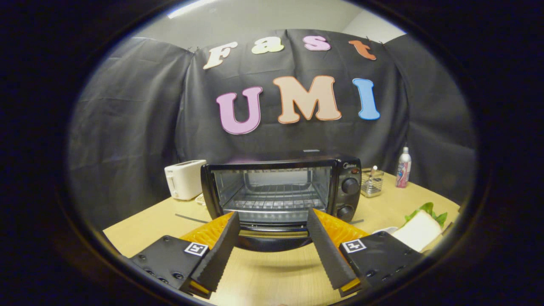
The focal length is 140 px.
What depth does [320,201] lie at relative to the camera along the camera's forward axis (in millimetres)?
326

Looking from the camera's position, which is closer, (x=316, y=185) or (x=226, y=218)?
(x=226, y=218)

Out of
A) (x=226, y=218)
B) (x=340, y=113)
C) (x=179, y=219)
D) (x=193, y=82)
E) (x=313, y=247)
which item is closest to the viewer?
(x=226, y=218)

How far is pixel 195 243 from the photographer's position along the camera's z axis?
65 mm

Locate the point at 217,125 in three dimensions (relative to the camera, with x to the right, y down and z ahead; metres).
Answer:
(-0.354, -0.230, 0.776)

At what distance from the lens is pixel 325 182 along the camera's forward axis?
0.932 feet

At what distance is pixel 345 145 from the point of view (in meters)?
0.698

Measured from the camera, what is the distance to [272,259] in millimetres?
206

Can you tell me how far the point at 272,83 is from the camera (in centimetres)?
68.0

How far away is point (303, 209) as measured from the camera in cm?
31.5

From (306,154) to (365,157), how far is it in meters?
0.570

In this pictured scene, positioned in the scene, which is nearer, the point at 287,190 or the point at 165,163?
the point at 287,190

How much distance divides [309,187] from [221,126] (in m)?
0.641

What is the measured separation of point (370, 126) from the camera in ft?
2.144

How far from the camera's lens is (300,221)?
290 mm

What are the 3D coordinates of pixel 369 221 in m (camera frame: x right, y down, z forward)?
(0.256, 0.196, 0.276)

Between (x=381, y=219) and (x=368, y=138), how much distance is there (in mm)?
573

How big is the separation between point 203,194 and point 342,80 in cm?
89.5

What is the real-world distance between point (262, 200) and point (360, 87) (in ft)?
2.820

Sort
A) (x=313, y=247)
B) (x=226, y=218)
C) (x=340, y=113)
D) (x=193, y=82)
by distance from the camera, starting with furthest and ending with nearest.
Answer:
(x=193, y=82) → (x=340, y=113) → (x=313, y=247) → (x=226, y=218)

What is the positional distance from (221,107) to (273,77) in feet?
1.224

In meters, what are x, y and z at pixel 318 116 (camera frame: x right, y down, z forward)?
(0.228, -0.257, 0.682)

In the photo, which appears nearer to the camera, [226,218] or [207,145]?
[226,218]
